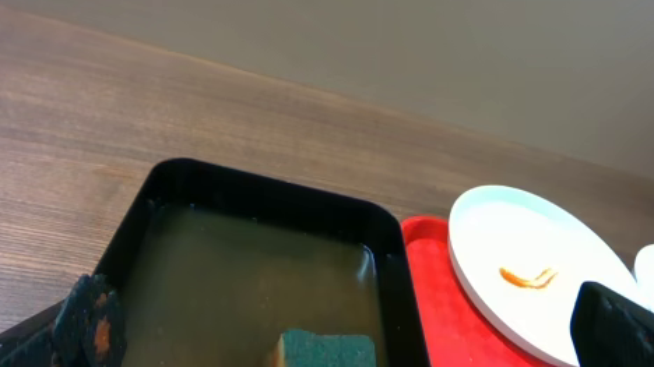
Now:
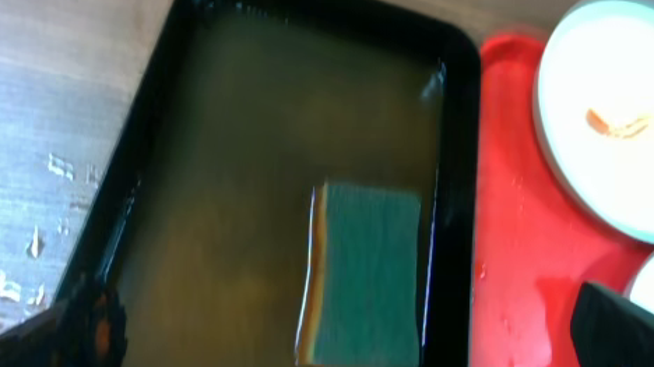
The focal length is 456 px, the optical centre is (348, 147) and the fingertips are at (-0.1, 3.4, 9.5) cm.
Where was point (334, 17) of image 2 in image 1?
[273, 208]
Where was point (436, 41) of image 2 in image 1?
[361, 219]
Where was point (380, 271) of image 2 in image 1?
out of view
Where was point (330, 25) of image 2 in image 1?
[270, 216]
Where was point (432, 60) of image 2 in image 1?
[358, 244]
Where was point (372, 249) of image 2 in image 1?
out of view
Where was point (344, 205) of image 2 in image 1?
[302, 348]
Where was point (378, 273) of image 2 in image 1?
out of view
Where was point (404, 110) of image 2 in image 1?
[342, 281]
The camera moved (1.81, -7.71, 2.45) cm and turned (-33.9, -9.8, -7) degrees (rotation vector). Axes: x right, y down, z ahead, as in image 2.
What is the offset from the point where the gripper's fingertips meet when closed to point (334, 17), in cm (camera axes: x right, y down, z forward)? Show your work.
Same point in image 1: (273, 208)
Lens distortion: small
With the camera's turn undone = (273, 208) rotated by (33.9, 9.8, 7) degrees = (361, -83)
Disparity in y = -83 - 17 = -100 px
Pixels from centre = -83 - 147 = -230 px
Depth = (focal length · move down - pixels from centre · move ahead) / disparity = (456 · (-7.71) - (-230) · 2.45) / (-100) = (-3515.76 - (-563.5)) / (-100) = -2952.26 / (-100) = 29.5 cm
Right of the camera = (x - centre x) · depth / focal length = (334 - 348) · 29.5 / 456 = -0.9 cm
Down from the camera = (y - centre y) · depth / focal length = (17 - 147) · 29.5 / 456 = -8.4 cm
From the fingertips = (right, down, depth) - fingertips = (-0.9, -8.4, 29.5) - (-0.1, 3.4, 9.5) = (-0.8, -11.8, 20.0) cm
Would closing now pinch that exact spot? no
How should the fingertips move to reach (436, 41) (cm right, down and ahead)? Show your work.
Same point in image 1: (361, 219)
Lens distortion: small
With the camera's turn undone = (361, 219) rotated by (33.9, 9.8, 7) degrees = (455, -60)
Disparity in y = -60 - 41 = -101 px
Pixels from centre = -60 - 147 = -207 px
Depth = (focal length · move down - pixels from centre · move ahead) / disparity = (456 · (-7.71) - (-207) · 2.45) / (-101) = (-3515.76 - (-507.15)) / (-101) = -3008.61 / (-101) = 29.8 cm
Right of the camera = (x - centre x) · depth / focal length = (436 - 348) · 29.8 / 456 = 5.8 cm
Down from the camera = (y - centre y) · depth / focal length = (41 - 147) · 29.8 / 456 = -6.9 cm
From the fingertips = (right, down, depth) - fingertips = (5.8, -6.9, 29.8) - (-0.1, 3.4, 9.5) = (5.9, -10.3, 20.3) cm
Would closing now pinch that exact spot? no
